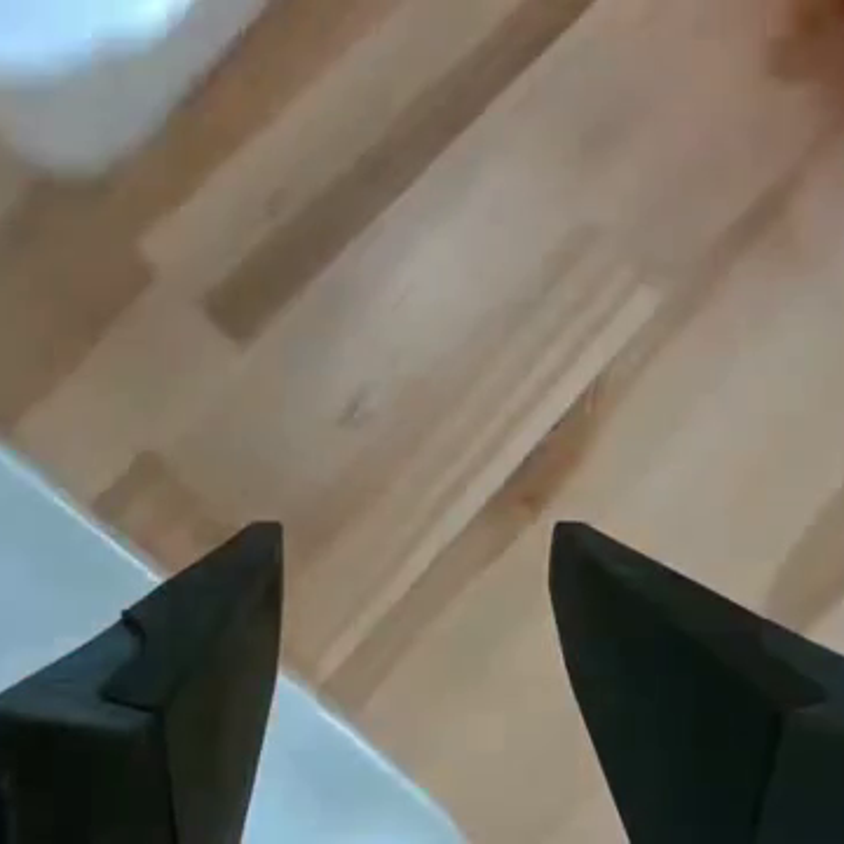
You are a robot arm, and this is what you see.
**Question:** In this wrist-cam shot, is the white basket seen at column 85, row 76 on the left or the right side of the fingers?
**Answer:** Looks like left.

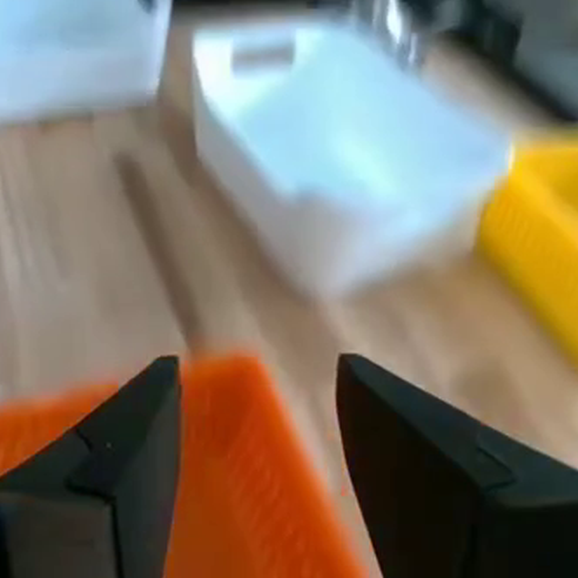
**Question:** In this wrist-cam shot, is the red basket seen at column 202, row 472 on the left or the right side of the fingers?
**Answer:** Looks like left.

